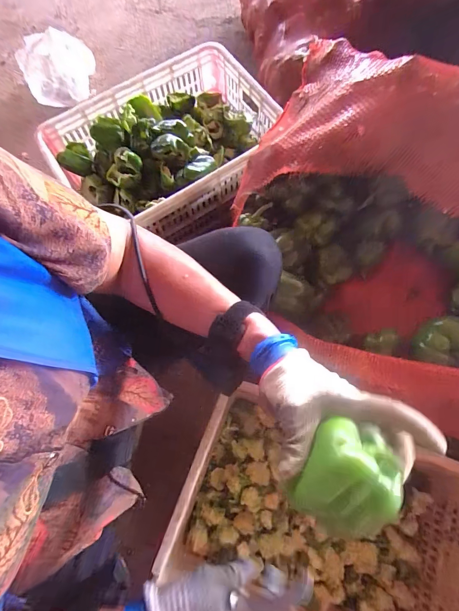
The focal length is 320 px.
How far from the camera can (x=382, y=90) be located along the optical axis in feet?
1.656

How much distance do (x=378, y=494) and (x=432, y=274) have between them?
0.483 metres

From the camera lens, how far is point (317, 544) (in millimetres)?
635

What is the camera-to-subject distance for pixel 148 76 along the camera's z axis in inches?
30.63

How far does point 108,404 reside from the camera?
0.381 metres

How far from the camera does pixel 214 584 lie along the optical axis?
13.11 inches

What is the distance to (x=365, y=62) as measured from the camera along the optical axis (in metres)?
0.537

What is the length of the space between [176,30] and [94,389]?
5.240 ft

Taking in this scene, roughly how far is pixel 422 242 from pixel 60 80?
123.4 cm

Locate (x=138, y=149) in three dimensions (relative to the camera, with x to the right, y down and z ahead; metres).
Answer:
(-0.207, -0.357, 0.735)

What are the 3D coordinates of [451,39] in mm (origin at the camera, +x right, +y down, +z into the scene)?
(635, -763, 919)

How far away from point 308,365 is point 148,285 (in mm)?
206

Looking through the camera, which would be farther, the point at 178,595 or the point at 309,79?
the point at 309,79

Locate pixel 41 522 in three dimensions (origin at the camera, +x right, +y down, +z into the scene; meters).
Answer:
(-0.181, 0.208, 0.308)

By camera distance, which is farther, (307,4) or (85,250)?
(307,4)

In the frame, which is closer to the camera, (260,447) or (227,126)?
(260,447)

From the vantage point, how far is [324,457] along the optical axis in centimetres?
26.0

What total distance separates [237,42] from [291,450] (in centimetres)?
148.6

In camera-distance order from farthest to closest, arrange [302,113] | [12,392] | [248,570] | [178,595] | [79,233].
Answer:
[302,113], [248,570], [178,595], [79,233], [12,392]

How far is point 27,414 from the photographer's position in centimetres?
24.4

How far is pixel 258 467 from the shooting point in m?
0.666

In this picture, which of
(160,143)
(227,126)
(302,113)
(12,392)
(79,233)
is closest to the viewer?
(12,392)

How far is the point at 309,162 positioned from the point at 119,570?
2.072 ft
